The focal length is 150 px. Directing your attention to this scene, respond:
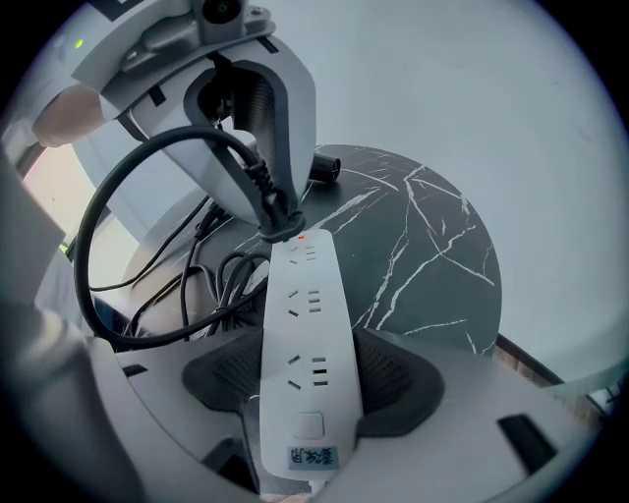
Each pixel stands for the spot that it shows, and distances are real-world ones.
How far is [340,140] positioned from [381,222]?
1.623 feet

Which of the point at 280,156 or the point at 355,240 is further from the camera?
the point at 355,240

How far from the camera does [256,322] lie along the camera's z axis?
0.409 ft

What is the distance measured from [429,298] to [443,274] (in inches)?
1.39

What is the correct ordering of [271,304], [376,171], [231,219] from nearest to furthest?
[271,304]
[231,219]
[376,171]

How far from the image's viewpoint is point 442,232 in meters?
0.155

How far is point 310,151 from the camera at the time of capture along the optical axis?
0.070m

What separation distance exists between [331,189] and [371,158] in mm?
196

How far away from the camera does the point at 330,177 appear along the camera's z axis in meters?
0.242

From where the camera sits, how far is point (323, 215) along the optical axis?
19.7cm

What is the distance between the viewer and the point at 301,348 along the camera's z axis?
80 mm

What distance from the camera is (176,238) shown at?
22.5 cm

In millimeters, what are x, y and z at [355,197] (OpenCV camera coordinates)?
(64, -89, 215)

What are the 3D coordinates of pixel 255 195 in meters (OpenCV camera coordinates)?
(-0.030, -0.031, 0.071)

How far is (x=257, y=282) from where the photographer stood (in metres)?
0.141

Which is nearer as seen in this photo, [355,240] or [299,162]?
[299,162]

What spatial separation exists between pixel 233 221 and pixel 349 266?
7.57 inches

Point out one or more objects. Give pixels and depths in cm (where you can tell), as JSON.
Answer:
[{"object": "small red light", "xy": [301, 237]}, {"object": "long white power strip", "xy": [305, 323], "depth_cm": 9.0}]
